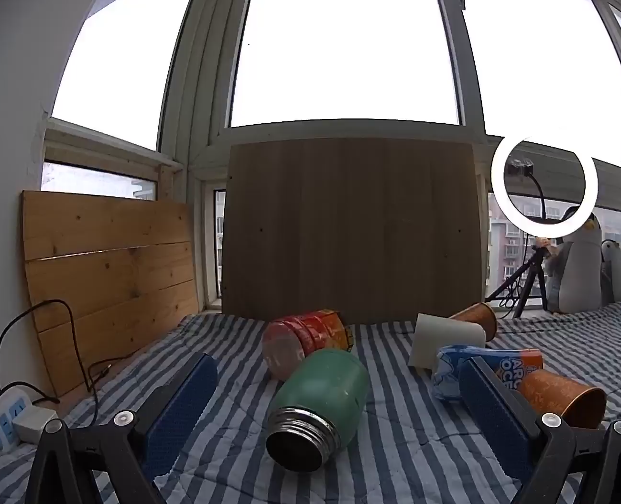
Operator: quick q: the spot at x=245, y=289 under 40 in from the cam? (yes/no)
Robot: yes
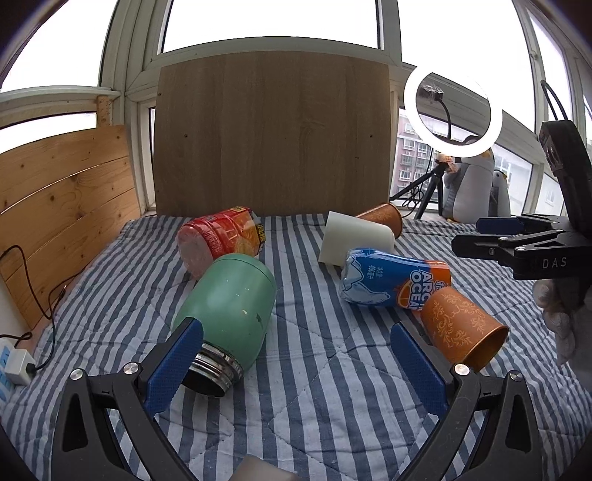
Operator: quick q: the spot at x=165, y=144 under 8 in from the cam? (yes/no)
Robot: no
